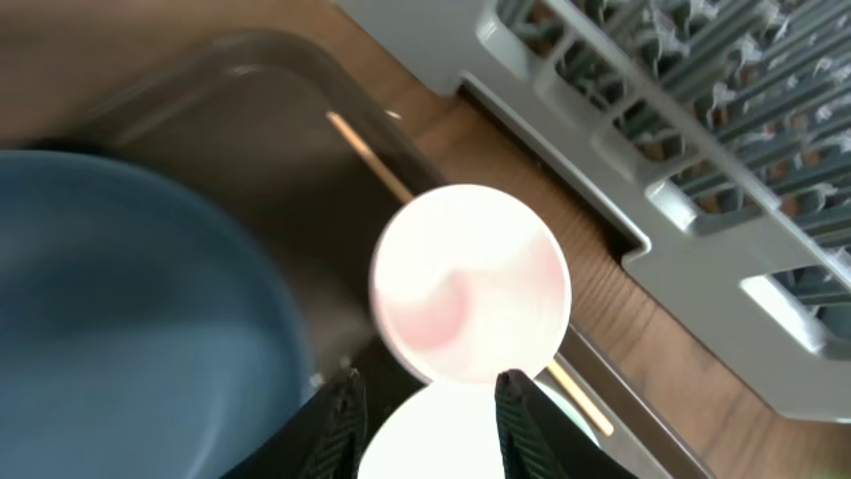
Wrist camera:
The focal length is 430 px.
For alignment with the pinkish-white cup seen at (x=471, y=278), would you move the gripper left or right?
right
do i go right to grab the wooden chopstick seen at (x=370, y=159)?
No.
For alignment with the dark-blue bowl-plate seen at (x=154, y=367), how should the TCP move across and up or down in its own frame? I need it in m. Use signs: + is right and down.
[-0.125, 0.067]
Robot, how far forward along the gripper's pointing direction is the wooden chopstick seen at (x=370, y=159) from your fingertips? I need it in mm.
169
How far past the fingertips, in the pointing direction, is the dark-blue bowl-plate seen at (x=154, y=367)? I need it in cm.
7.9
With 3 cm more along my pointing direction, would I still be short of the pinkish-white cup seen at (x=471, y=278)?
Yes.
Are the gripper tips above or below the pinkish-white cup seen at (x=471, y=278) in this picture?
Below.
